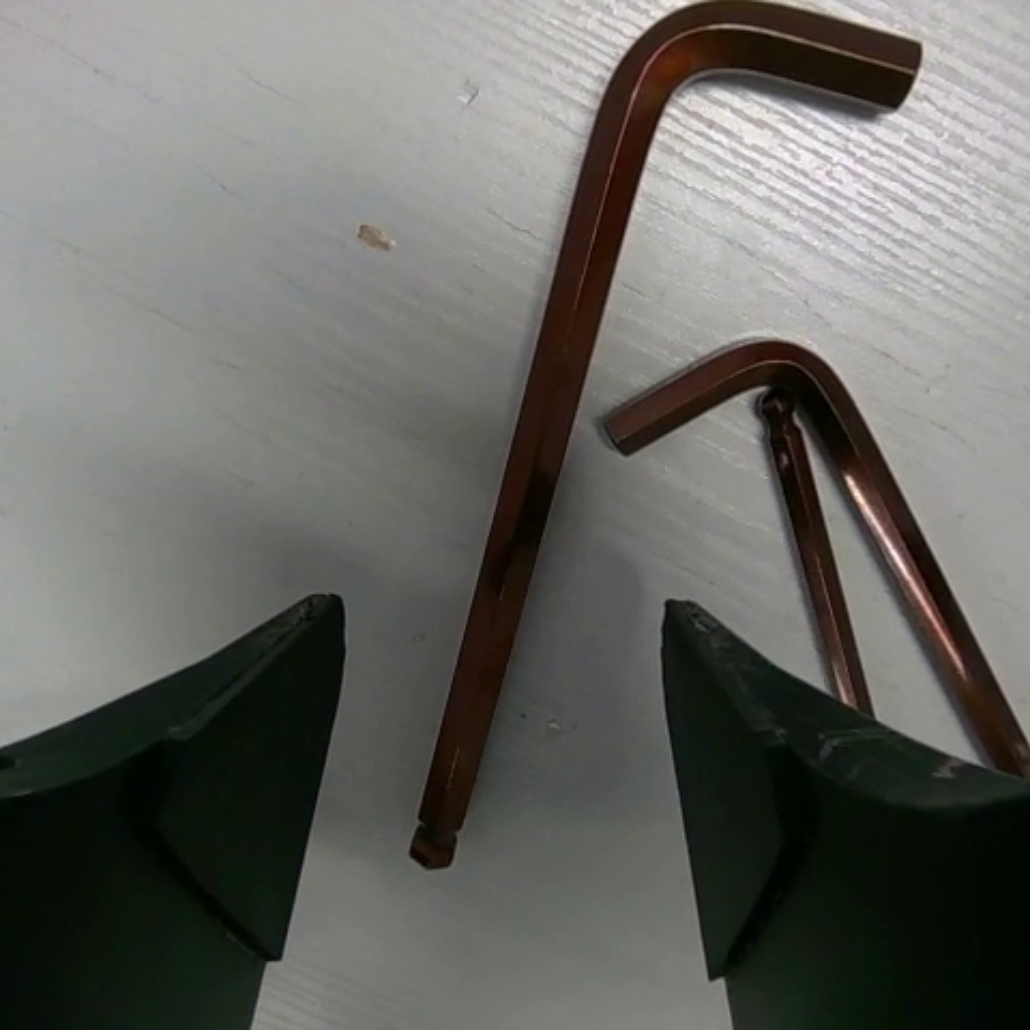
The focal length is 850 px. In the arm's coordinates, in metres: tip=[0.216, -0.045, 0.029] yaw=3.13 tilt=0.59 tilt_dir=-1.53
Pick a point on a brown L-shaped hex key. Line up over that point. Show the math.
Brown L-shaped hex key: at (867, 65)
Spot straight below the gripper: (506, 580)
Offset right in the image ≈ 0.057 m
Offset up in the image ≈ 0.089 m
Image right, in the arm's axes = (cos(yaw), sin(yaw)) = (cos(3.13), sin(3.13)) = (-1.000, 0.012)
Image up, in the arm's axes = (-sin(yaw), cos(yaw)) = (-0.012, -1.000)
Move = offset right × image right + offset up × image up = 0.057 × (-1.000, 0.012) + 0.089 × (-0.012, -1.000) = (-0.058, -0.088) m
New position = tip + move = (0.216, -0.045) + (-0.058, -0.088) = (0.158, -0.133) m
Length of the move = √((-0.058)² + (-0.088)²) = 0.105 m
Lined up to begin with (within 0.02 m)? 0.105 ≥ 0.02, so no
